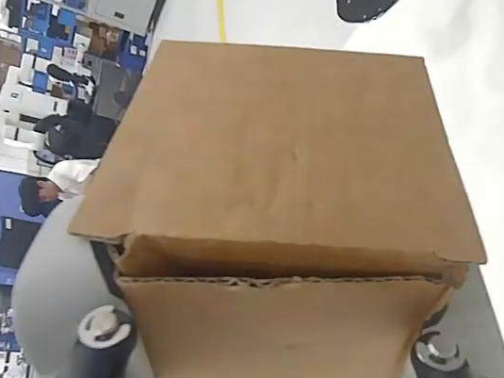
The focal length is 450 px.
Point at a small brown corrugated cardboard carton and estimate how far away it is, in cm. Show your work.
Position in the image: (278, 200)
Endpoints: (76, 216), (477, 231)
Span in the image = sqrt((477 - 76)**2 + (231 - 216)**2) = 401 px
Real span ~ 8.3 cm
Distance from the camera = focal length * real span / span in the image = 450 * 8.3 / 401 = 9.3 cm
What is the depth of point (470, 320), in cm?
10.0
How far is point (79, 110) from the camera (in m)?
4.34
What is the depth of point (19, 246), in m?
2.96
